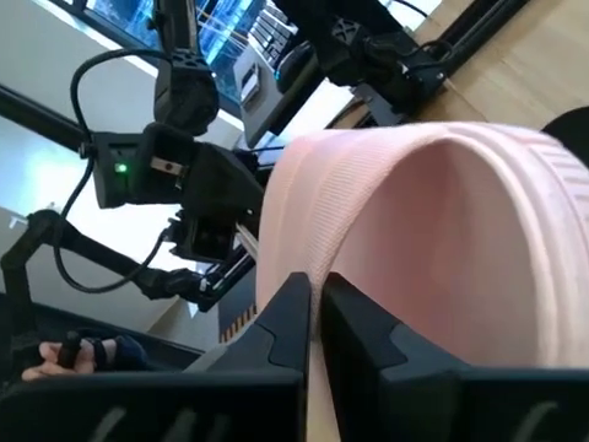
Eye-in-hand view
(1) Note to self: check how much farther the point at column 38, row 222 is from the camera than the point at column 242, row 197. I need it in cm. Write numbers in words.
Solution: Thirty-five centimetres
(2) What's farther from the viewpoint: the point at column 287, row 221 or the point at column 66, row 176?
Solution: The point at column 66, row 176
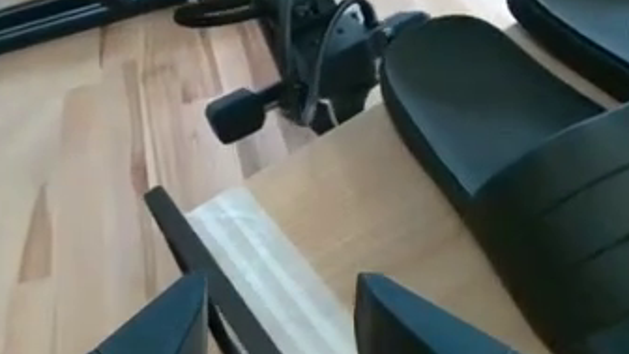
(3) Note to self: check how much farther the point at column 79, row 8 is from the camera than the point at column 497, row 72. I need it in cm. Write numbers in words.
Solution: Forty-one centimetres
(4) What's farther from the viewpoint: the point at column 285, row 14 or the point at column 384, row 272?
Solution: The point at column 285, row 14
